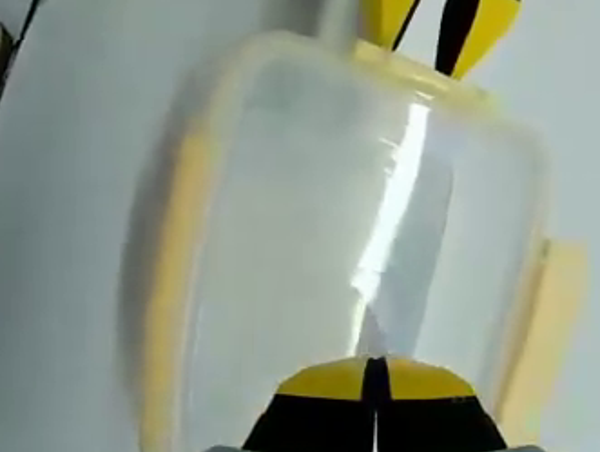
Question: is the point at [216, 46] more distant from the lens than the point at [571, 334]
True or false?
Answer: false

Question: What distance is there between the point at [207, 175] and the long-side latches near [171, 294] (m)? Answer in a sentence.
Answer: The real-world distance between the point at [207, 175] and the long-side latches near [171, 294] is approximately 0.063 metres.

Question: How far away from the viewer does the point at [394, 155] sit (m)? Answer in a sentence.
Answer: The range from the camera to the point at [394, 155] is 0.199 metres.

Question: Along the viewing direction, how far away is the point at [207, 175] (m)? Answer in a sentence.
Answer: The camera is separated from the point at [207, 175] by 0.186 metres.

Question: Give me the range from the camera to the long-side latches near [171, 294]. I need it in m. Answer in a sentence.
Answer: From where the picture was taken, the long-side latches near [171, 294] is about 0.187 metres away.

